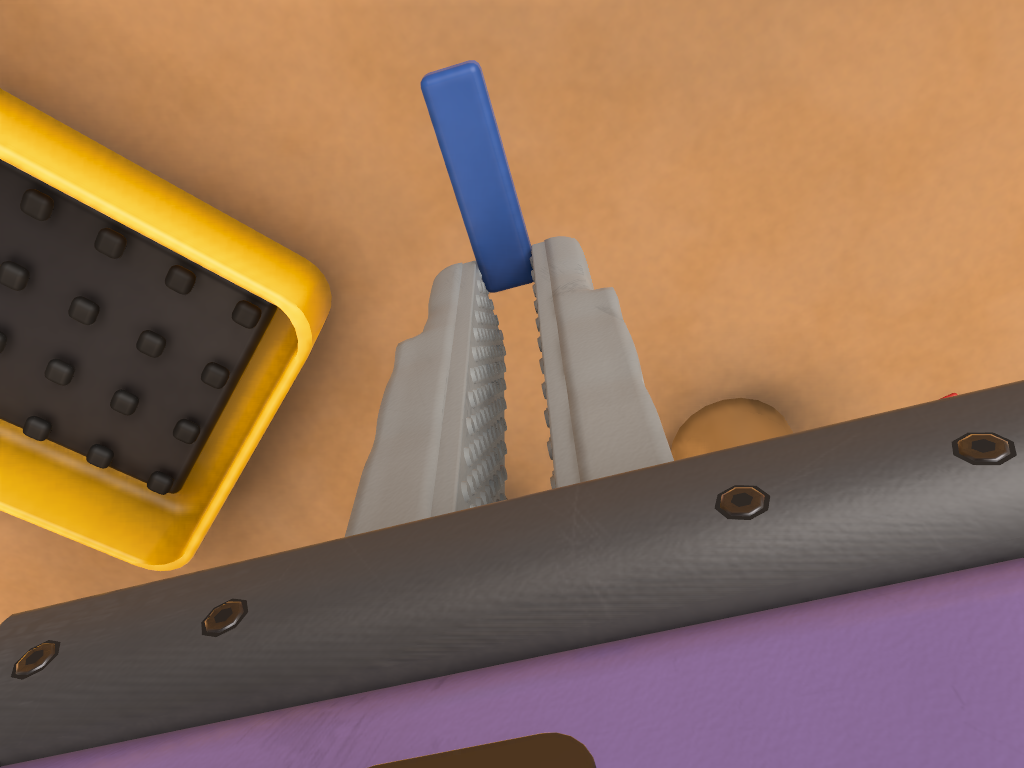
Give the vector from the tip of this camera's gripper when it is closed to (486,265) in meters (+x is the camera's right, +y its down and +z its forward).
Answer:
(-0.007, -0.006, -0.009)

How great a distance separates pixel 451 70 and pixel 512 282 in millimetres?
48

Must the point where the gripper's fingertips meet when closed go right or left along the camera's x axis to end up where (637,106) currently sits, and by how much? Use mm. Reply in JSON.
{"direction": "right", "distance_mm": 43}

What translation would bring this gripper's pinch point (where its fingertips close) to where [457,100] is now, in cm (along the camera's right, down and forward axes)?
(-1.3, -3.8, -2.7)

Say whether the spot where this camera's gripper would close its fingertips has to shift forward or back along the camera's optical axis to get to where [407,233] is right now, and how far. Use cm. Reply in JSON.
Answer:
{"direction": "forward", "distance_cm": 10.7}

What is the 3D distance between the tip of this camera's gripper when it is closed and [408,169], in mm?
117

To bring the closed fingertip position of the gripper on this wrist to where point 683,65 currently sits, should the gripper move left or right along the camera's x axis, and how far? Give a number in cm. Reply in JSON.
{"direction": "right", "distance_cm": 5.8}

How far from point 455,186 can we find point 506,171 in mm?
12

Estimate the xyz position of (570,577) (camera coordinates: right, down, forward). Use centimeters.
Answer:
(0.5, 1.7, 6.6)

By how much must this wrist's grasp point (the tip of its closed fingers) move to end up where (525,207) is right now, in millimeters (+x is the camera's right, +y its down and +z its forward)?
(4, -45, 102)

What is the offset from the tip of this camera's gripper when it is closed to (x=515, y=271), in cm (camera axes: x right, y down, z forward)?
(0.0, -0.5, -0.8)

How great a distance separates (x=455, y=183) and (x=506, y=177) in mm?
11

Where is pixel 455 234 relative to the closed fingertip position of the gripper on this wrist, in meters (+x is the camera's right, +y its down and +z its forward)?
(-0.023, -0.036, 0.107)

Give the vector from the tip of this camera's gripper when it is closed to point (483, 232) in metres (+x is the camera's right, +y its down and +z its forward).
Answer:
(-0.008, -0.013, -0.013)

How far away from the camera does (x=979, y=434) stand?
67 millimetres

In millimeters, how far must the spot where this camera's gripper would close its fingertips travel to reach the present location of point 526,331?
128

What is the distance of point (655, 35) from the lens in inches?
10.12

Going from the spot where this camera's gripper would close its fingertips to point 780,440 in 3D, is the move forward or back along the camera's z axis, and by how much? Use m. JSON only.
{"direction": "back", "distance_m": 0.111}

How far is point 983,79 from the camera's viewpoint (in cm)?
26.5

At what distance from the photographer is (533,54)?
0.852ft
